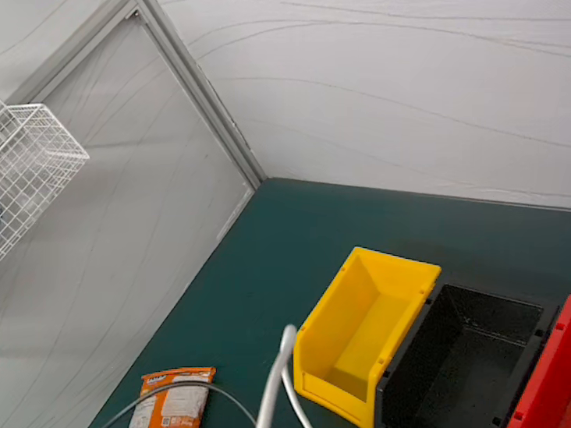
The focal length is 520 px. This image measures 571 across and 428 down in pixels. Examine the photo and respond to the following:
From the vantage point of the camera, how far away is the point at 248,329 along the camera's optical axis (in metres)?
0.798

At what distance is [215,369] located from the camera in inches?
30.27

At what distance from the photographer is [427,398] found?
58.7cm

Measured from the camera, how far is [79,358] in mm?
836

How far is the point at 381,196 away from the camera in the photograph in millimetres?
876

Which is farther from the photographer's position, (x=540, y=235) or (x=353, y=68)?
(x=353, y=68)

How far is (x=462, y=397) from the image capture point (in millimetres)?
574

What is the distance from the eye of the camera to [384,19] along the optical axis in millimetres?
689

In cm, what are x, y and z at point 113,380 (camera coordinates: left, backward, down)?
(30.8, -89.0, 27.9)

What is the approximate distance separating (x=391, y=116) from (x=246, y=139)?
327 mm

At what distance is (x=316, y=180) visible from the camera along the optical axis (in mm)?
986

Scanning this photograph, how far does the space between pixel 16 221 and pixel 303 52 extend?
45.8 centimetres

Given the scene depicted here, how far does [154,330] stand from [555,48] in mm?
717

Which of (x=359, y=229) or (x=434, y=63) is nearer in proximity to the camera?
(x=434, y=63)

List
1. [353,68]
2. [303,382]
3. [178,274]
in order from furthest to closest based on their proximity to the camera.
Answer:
1. [178,274]
2. [353,68]
3. [303,382]

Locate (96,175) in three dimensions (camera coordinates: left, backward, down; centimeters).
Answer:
(30.7, -83.2, -5.6)

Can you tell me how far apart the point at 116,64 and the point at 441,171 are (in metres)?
0.521

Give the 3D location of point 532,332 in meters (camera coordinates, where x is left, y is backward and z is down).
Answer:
(-0.247, -0.556, 0.115)

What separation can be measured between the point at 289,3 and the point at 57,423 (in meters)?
0.708

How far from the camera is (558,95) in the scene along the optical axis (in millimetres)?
625

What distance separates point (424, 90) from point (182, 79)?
41.3cm

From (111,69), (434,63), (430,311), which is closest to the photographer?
(430,311)
